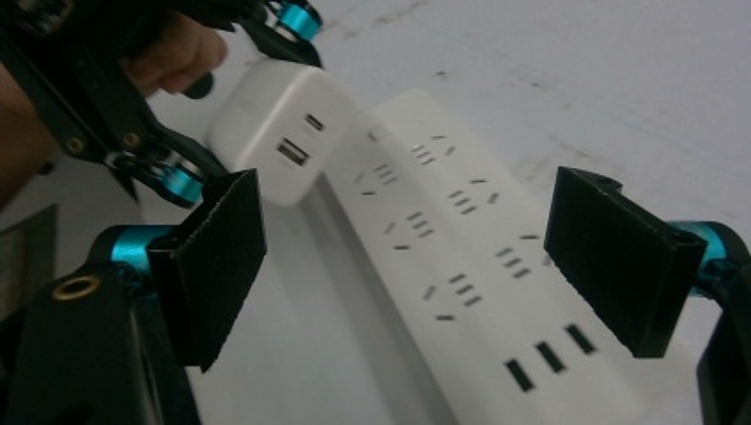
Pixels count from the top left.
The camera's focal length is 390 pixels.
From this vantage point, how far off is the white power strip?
189 millimeters
